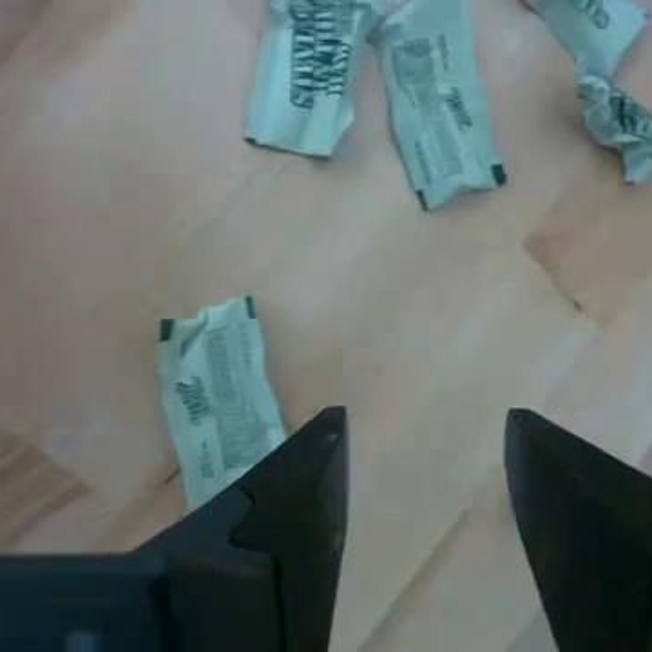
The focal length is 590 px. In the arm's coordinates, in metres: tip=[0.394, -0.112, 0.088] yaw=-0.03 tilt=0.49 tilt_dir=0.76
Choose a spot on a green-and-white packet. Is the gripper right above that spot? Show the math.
Green-and-white packet: pixel (223, 419)
Spot straight below the gripper: (324, 391)
Gap right in the picture ≈ -0.030 m
Gap up in the picture ≈ -0.007 m
Picture right, in the arm's axes = (cos(yaw), sin(yaw)) = (cos(-0.03), sin(-0.03)) = (1.000, -0.030)
Picture up, in the arm's axes = (-sin(yaw), cos(yaw)) = (0.030, 1.000)
Move = gap right × picture right + gap up × picture up = -0.030 × (1.000, -0.030) + (-0.007) × (0.030, 1.000) = (-0.030, -0.006) m
New position = tip + move = (0.394, -0.112) + (-0.030, -0.006) = (0.364, -0.118) m
Length of the move = √((-0.030)² + (-0.006)²) = 0.031 m
Lined up (within 0.02 m)? 0.031 ≥ 0.02, so no
